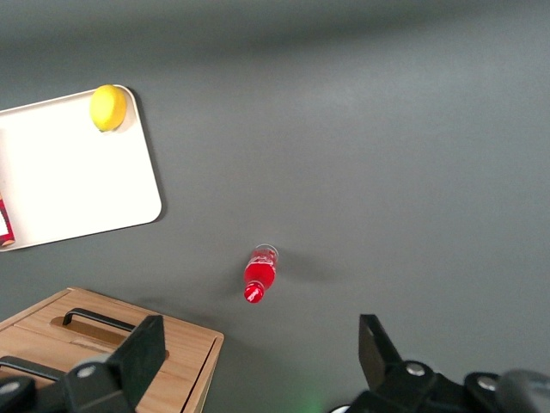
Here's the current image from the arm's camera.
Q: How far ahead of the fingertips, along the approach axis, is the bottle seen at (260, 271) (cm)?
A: 38.3
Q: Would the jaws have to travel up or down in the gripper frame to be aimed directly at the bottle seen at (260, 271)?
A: down
